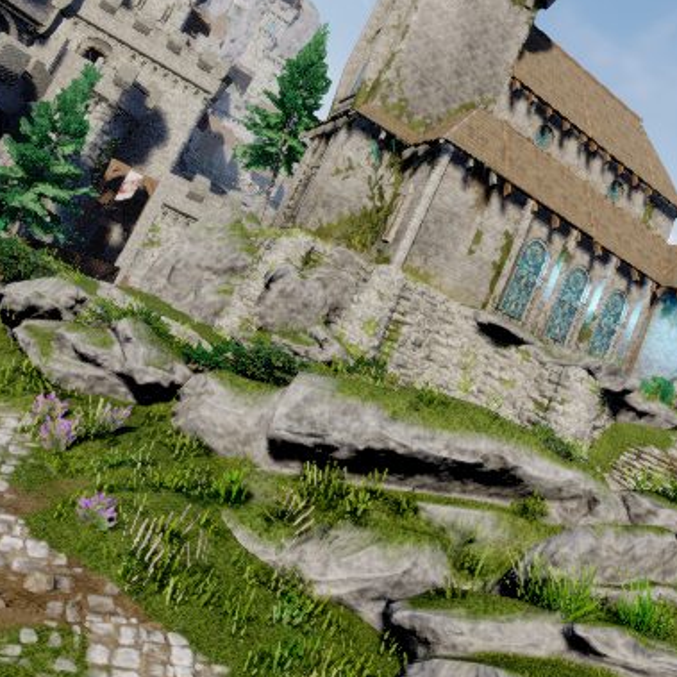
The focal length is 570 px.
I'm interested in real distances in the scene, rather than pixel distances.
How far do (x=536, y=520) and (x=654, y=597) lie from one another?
8.96 feet

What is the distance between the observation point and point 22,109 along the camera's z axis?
34.5 m

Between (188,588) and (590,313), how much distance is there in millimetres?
23322

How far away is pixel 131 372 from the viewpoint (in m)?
14.3

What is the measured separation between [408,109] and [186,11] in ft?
169

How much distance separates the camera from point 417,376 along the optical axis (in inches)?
904

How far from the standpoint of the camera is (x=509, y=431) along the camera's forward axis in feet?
40.5

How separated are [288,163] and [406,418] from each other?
2550 cm

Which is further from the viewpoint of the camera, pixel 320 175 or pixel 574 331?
pixel 574 331

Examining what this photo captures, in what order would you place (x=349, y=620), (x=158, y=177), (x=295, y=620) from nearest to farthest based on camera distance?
1. (x=295, y=620)
2. (x=349, y=620)
3. (x=158, y=177)

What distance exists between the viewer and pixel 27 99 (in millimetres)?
33769

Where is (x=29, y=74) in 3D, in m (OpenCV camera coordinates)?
(-17.13, -14.99, 32.83)

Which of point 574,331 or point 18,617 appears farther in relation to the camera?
point 574,331

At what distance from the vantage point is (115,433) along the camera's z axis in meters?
13.3

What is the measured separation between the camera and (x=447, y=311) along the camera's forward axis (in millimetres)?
23607

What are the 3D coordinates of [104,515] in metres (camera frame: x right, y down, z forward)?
(-3.48, 2.59, 9.88)

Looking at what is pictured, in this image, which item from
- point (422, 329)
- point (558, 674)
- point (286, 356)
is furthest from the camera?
point (422, 329)

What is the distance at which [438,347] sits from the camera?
76.7 ft

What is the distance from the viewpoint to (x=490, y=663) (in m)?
7.81

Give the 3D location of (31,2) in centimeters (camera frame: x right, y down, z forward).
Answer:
(-1793, -1989, 3380)

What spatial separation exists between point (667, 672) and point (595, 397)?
1462cm

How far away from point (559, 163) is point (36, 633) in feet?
87.8

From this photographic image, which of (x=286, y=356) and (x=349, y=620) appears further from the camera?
(x=286, y=356)
